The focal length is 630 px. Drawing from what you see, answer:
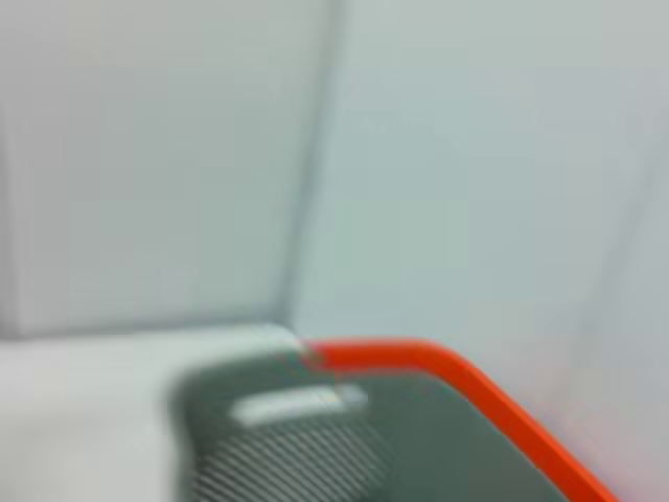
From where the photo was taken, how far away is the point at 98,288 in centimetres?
69.8

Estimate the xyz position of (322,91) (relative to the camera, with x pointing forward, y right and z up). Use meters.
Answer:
(0.703, -0.020, 0.181)

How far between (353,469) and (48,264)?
376 millimetres

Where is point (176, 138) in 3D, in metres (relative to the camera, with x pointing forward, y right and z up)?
(0.651, -0.168, 0.119)

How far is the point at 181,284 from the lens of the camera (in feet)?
2.442

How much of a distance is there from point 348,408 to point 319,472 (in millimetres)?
58

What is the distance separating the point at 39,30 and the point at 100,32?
0.050 metres

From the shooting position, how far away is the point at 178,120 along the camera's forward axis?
64.3cm

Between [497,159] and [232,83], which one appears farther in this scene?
[232,83]

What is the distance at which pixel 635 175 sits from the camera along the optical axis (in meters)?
0.440

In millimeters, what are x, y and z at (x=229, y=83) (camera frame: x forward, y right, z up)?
(649, -113, 175)

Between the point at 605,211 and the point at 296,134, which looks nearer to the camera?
the point at 605,211

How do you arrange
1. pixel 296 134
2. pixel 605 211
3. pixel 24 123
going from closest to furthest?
1. pixel 605 211
2. pixel 24 123
3. pixel 296 134

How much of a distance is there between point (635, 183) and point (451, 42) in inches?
8.63

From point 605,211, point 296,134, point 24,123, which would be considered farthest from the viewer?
point 296,134

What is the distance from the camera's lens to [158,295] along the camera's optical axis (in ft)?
2.418

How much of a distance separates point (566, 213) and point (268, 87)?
1.122ft

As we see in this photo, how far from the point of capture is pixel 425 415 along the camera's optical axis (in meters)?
0.516

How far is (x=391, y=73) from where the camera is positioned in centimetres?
63.7

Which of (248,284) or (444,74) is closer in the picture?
(444,74)

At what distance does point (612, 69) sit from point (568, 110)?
0.042 meters

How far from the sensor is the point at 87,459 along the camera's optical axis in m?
0.574

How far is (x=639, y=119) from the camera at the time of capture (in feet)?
1.430
